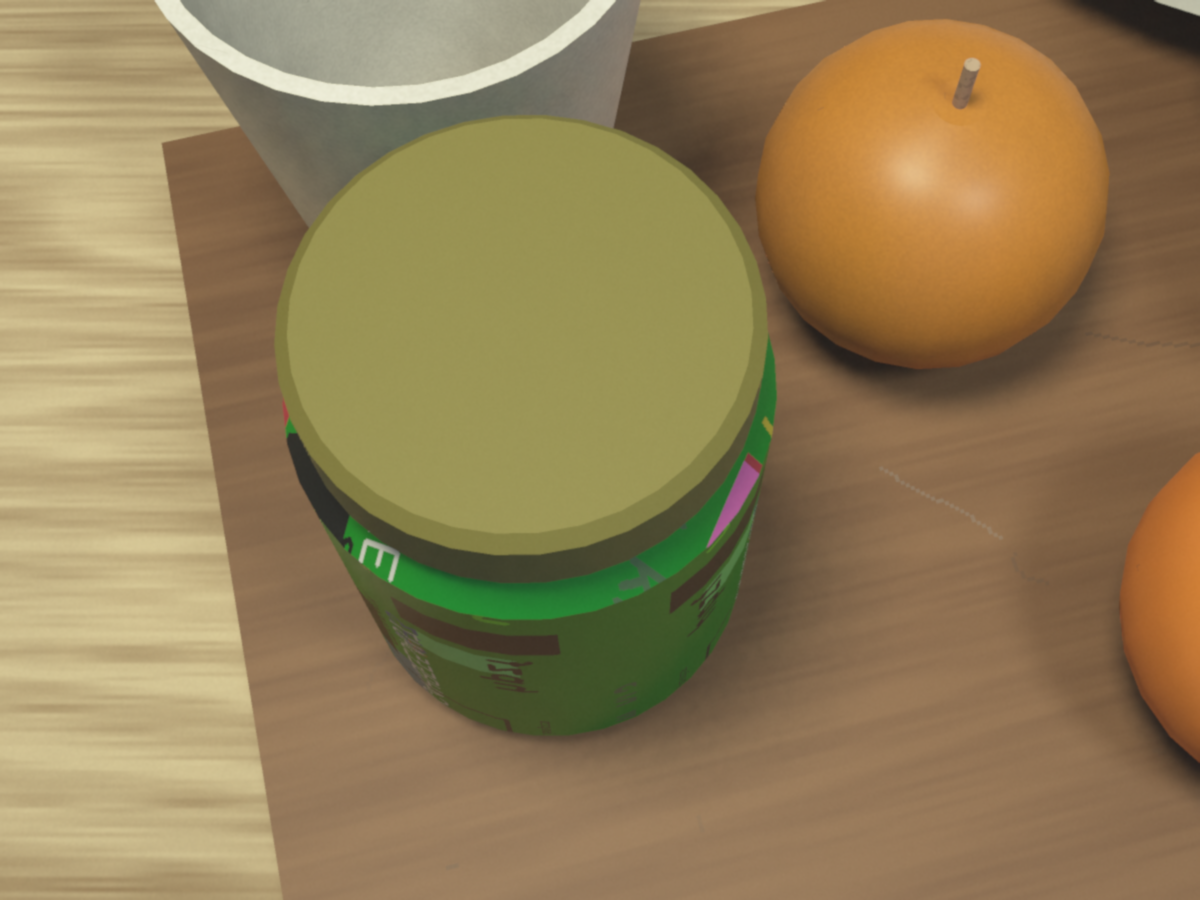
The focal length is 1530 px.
(1) In terms of depth, which comes first from the camera: the jar at column 532, row 413 or the point at column 1049, row 553?
A: the point at column 1049, row 553
B: the jar at column 532, row 413
Solution: B
(2) How far into the scene is the point at column 743, row 388, counting from the camera?
A: 34 cm
B: 19 cm
Solution: B
(3) In this picture, how far from the camera is the point at column 1055, row 526?
A: 133 cm
B: 28 cm
C: 61 cm
Solution: B
(4) What's the depth of the point at column 744, row 517 in this frame?
A: 43 cm
B: 11 cm
C: 21 cm
Solution: C
(5) Tell me the distance from the viewpoint to the point at column 775, row 638.
A: 10 cm
B: 28 cm
C: 14 cm
D: 20 cm
Solution: B
(6) What distance is the point at column 690, row 255 from the camera at?
A: 20 cm
B: 40 cm
C: 28 cm
D: 14 cm
Solution: A
(7) Work out how far the point at column 296, row 622 is from the camera's viewpoint.
A: 208 cm
B: 106 cm
C: 54 cm
D: 28 cm
Solution: D
